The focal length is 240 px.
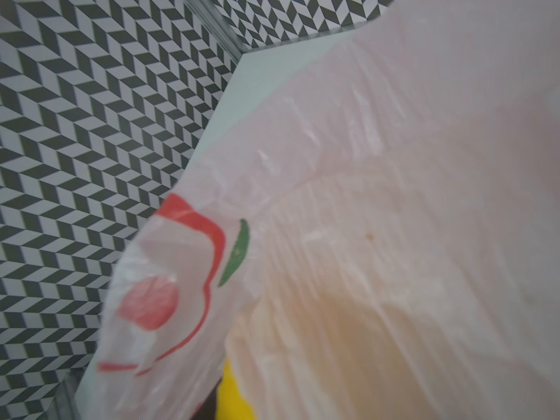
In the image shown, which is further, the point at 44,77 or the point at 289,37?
the point at 289,37

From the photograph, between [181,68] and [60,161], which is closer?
[60,161]

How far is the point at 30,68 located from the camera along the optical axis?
1.228ft

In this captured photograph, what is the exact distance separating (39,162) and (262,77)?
15.05 inches

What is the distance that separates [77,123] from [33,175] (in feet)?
0.317

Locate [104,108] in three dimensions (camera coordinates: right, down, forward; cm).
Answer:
(-30.0, -16.5, 43.8)

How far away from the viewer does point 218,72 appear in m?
0.558

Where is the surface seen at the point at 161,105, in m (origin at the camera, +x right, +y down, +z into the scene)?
(-0.234, -0.196, 0.499)

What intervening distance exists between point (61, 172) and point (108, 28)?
233mm

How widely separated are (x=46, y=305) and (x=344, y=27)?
68.0 centimetres

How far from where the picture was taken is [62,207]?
0.432 meters

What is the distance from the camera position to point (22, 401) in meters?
0.485

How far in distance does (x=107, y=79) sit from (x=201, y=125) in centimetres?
17.4

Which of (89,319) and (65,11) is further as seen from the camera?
(89,319)

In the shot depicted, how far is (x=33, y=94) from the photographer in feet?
1.253

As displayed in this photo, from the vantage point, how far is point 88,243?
467mm

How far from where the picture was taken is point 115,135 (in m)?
0.459

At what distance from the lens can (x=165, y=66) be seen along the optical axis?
488 millimetres

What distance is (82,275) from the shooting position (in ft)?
1.555

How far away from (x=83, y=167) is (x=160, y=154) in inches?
4.92

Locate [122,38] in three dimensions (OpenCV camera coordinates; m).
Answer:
(-0.266, -0.276, 0.432)
